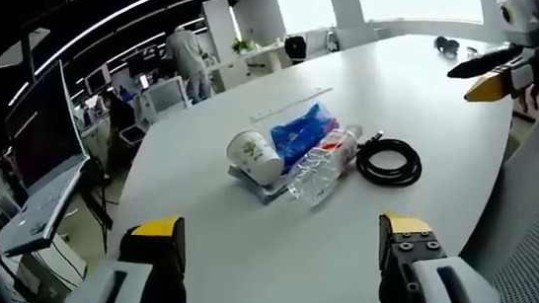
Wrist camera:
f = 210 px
[request] Now find how far the white table seen at x=236, y=282 is from the paper cup seen at x=254, y=155. Measure in metres. A rough figure will do. Return JSON.
[reply] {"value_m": 0.19}
[request] What is the length of the paper cup seen at x=254, y=155 at its widest or tallest, whichever is longer in metres? A rough figure will do. Return JSON.
[reply] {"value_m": 0.10}
[request] Could you figure out which of the white table seen at x=236, y=282 and the paper cup seen at x=254, y=155 is farther away? Return JSON.
[reply] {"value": "paper cup"}
[request] The paper cup seen at x=254, y=155: how wide in metres? A rough figure will do. Return JSON.
[reply] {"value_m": 0.06}
